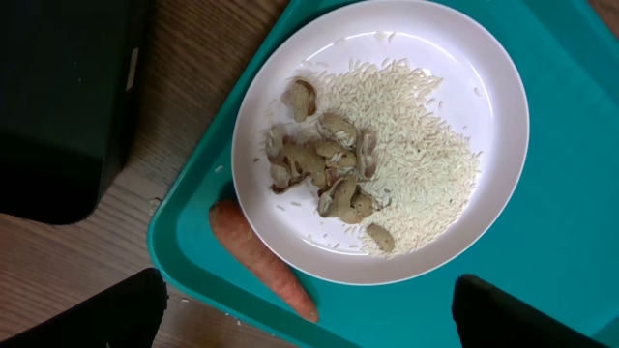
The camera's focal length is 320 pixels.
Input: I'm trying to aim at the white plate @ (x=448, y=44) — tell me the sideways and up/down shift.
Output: 0.082 m right; 0.060 m up.
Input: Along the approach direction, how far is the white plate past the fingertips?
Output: 0.130 m.
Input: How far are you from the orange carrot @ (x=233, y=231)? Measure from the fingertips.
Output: 0.114 m.
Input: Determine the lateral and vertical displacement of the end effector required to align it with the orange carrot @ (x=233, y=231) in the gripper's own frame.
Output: 0.048 m left; 0.048 m down.
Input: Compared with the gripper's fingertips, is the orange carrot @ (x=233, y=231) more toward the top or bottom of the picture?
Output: Top.
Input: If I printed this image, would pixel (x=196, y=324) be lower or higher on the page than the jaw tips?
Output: Lower.
